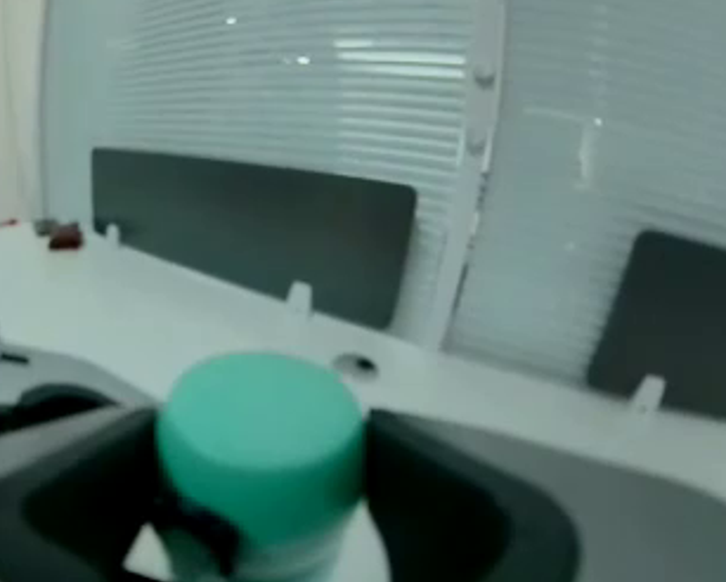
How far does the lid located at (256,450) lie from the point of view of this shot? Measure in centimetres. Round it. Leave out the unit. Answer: 7
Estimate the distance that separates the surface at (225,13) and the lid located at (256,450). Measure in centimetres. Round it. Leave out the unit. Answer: 75
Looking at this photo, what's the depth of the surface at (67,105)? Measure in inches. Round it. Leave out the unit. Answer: 27
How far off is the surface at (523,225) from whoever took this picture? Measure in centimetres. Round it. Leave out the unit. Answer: 52
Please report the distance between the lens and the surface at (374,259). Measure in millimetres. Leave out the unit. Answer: 553
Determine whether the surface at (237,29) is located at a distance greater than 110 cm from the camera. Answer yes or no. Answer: no
